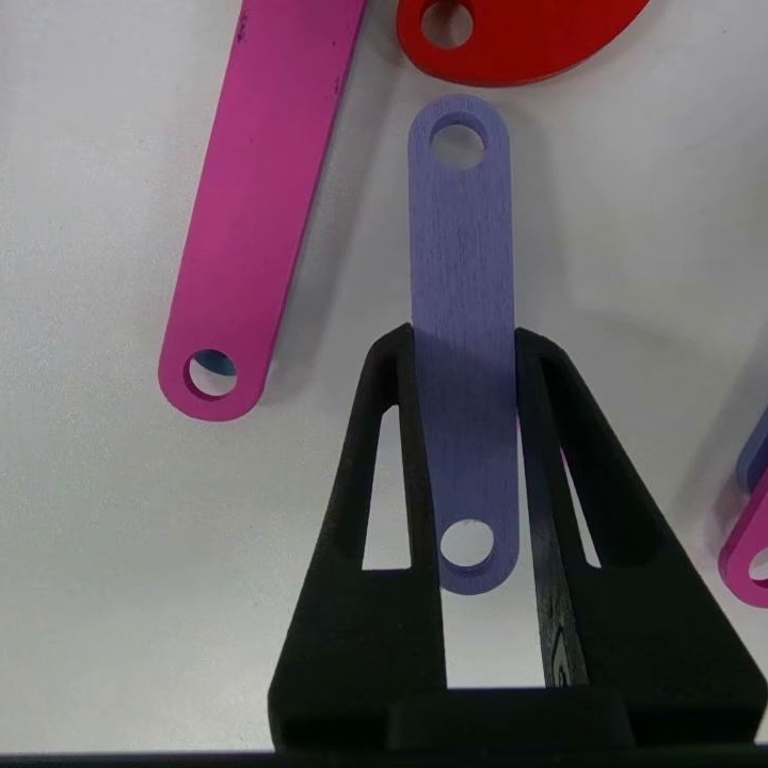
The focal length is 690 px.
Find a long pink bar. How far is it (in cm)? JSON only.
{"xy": [298, 33], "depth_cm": 11.8}
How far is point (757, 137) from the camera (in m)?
0.14
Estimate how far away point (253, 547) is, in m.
0.15
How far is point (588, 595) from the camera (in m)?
0.07
